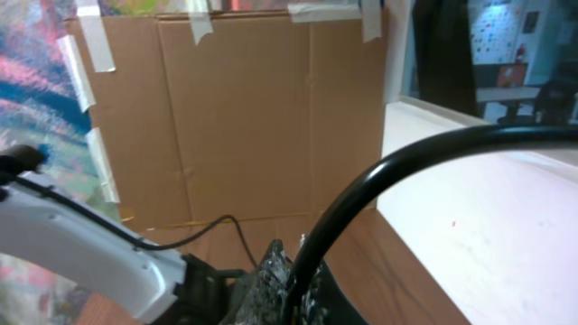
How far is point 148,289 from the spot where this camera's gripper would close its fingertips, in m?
0.241

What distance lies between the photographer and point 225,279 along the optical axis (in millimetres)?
372

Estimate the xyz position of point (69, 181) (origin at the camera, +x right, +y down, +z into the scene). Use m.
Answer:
(-0.631, 0.060, 0.844)

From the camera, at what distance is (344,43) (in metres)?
0.781

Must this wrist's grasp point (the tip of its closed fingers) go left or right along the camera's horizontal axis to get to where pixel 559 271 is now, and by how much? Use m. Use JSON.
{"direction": "right", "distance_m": 0.376}

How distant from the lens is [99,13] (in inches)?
27.66

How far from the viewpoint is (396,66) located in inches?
32.08

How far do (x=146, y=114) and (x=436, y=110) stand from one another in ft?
2.413

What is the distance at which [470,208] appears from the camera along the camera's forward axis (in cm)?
55.9

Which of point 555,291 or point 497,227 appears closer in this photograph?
point 555,291

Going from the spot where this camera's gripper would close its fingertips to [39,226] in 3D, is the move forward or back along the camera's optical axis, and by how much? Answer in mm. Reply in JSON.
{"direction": "forward", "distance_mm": 135}

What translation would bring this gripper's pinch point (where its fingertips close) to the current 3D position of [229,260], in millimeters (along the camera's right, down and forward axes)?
(-150, 229, 682)

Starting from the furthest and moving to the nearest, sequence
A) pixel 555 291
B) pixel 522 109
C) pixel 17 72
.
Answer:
1. pixel 17 72
2. pixel 522 109
3. pixel 555 291

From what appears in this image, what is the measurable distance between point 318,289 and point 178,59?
80.3 cm

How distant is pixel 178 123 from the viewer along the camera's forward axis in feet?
2.675

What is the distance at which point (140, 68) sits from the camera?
0.753m

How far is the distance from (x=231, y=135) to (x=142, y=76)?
0.277 metres

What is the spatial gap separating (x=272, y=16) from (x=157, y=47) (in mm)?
301

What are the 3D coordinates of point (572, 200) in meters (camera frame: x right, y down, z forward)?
(0.375, 0.052, 0.381)

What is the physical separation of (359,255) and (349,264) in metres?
0.050

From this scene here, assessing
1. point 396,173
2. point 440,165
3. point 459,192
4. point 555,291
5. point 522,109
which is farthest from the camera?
point 440,165

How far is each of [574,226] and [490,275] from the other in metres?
0.185

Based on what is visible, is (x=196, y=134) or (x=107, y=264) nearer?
(x=107, y=264)

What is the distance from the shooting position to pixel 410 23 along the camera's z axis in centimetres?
78.0

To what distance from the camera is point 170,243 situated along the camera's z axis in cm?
85.3

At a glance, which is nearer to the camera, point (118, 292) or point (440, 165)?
point (118, 292)

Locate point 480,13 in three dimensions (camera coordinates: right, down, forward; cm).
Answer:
(38.3, -29.2, 57.1)
